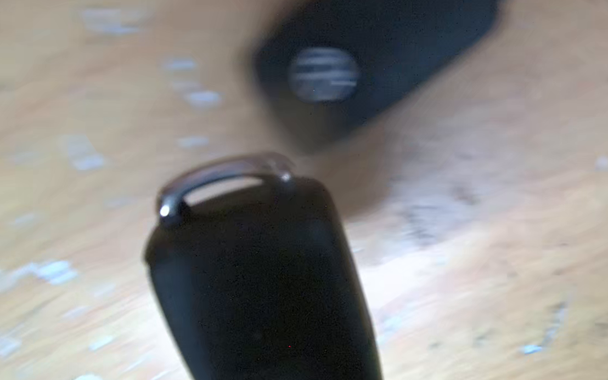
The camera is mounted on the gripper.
<question>Seen from the camera, which is farther off, pixel (212, 5) or pixel (587, 321)? Reply in plain English.</question>
<answer>Pixel (587, 321) lies farther out.</answer>
<question>Range to pixel (603, 357), in m? Reply in plain English.</question>
<answer>Estimated at 0.139 m.</answer>
<question>distance from pixel (103, 64) to pixel (212, 5), in m? Reply in plain English.</question>
<answer>That's roughly 0.037 m.</answer>
<question>is pixel (109, 268) nearer to camera compared to pixel (103, 64)
Return a boolean.</question>
<answer>False</answer>
